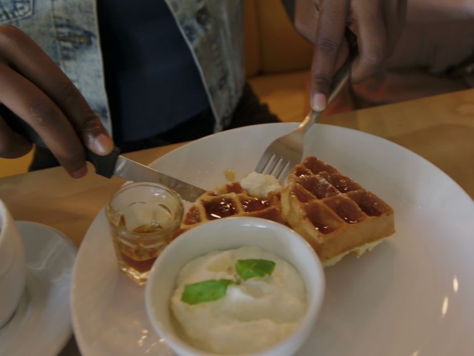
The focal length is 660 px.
What size is the small glass shot glass located at [142, 225] along its longest edge?
=> 68 millimetres
What size is the green basil leaf located at [205, 291] along its longest edge?
=> 33 millimetres
Tell me the width of the small glass shot glass located at [142, 225] in the real world.
=> 49 millimetres
How far does the camera sit from the green basil leaf located at [205, 291]?
=> 402 millimetres
